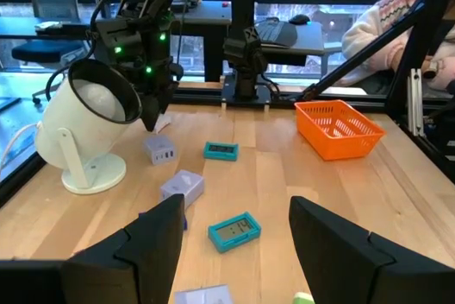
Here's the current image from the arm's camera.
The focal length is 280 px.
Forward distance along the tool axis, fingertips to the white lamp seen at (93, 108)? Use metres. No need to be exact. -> 0.29
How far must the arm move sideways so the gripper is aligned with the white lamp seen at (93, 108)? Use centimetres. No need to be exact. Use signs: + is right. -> -17
